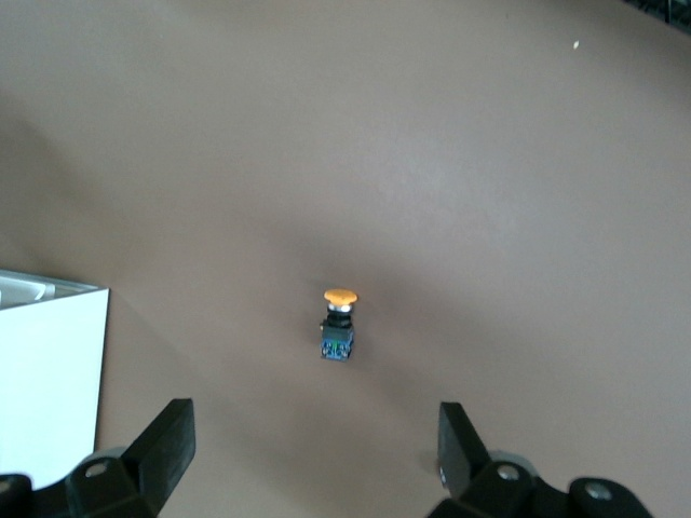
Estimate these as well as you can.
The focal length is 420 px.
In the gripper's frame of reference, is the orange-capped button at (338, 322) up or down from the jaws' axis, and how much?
down: 2.0 inches

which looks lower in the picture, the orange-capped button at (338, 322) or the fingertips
the fingertips

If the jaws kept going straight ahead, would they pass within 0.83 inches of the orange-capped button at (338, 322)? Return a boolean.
false

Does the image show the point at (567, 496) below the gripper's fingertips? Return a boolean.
true

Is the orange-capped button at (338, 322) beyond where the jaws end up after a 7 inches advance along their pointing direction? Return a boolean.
true

